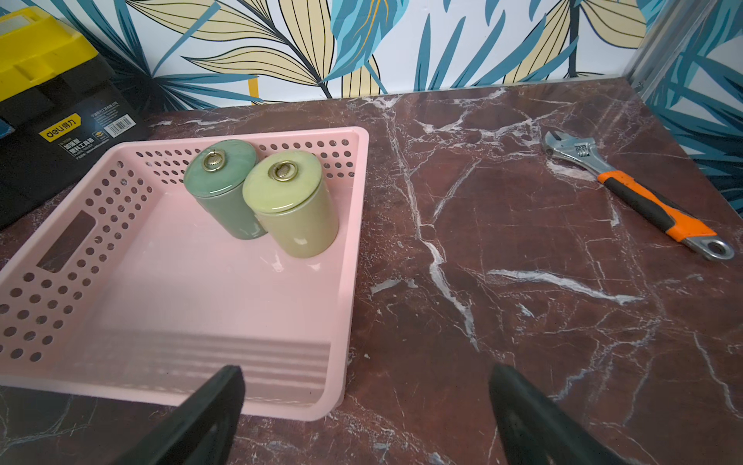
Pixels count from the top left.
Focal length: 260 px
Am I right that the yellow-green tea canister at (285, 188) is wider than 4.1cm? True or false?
true
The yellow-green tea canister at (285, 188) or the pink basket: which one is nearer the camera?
the yellow-green tea canister
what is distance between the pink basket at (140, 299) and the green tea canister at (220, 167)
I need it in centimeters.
18.2cm
